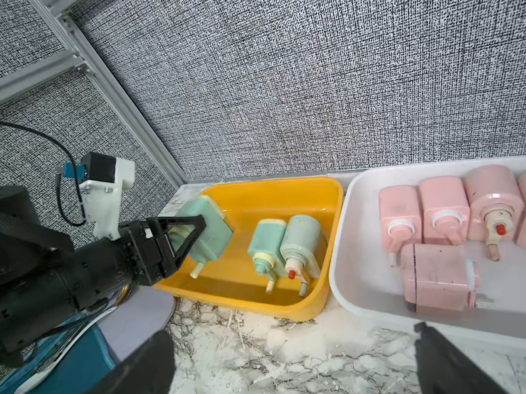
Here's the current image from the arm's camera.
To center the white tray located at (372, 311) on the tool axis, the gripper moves 87 millimeters right and 138 millimeters down.
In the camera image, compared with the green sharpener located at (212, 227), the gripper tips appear lower.
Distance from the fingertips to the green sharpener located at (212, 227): 285 millimeters.
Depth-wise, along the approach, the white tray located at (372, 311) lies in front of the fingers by 139 millimeters.
